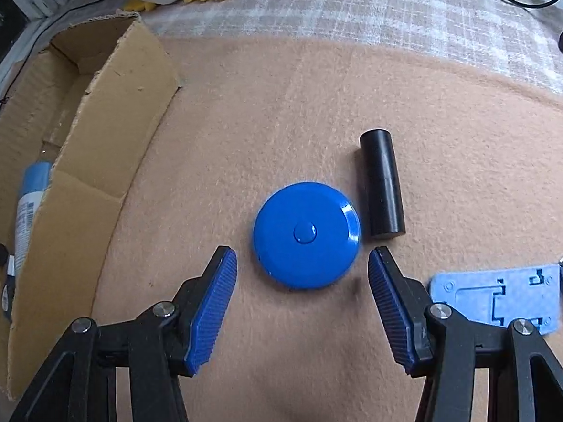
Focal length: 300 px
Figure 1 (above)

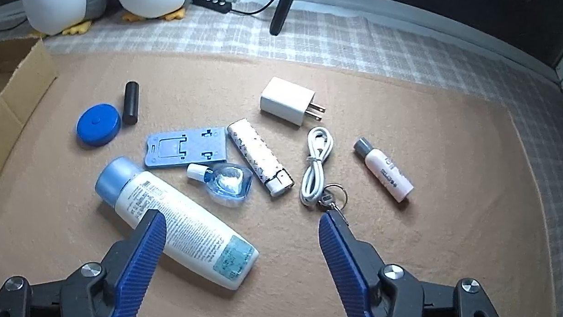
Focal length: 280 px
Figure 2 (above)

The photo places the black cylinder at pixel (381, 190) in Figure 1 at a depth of 13.1 centimetres.
